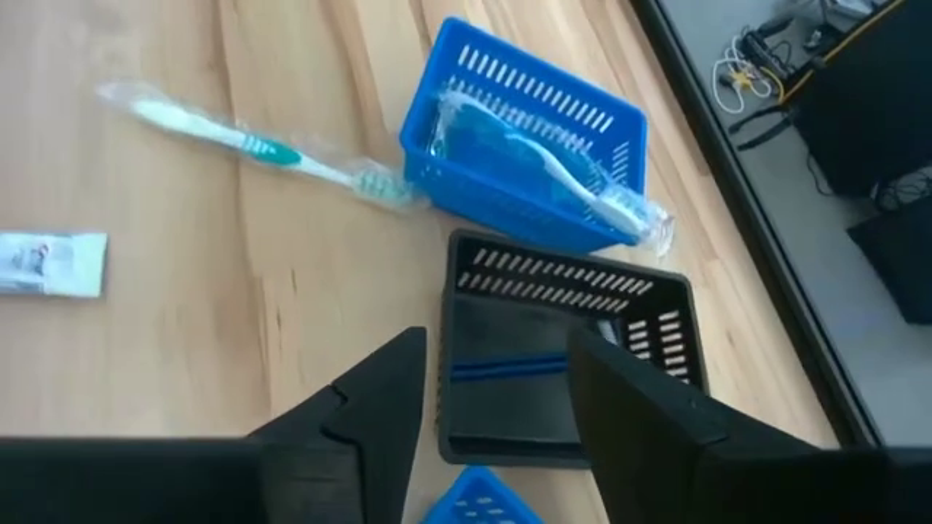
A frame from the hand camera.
Please find the distance between the wrapped toothbrush and the gripper's fingertips. In m, please.
Answer:
Around 0.225 metres
From the tips of the fingers, how far forward along the approach axis is the tube in m?
Answer:
Around 0.102 metres
so is the tube left of the tool tip or what
Yes or no?
Answer:
Yes
